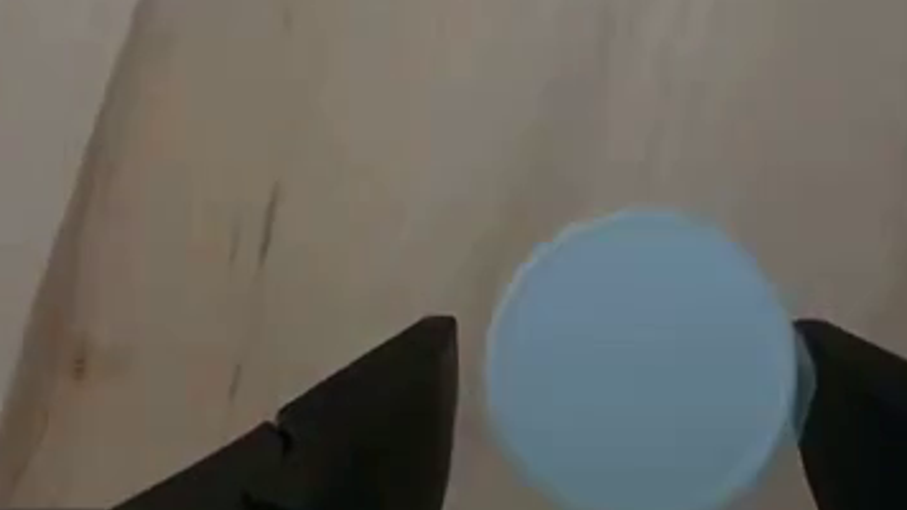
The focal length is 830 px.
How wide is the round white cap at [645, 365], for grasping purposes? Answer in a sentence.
I'd estimate 29 millimetres.
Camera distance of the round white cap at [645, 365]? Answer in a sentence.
I'd say 74 millimetres.
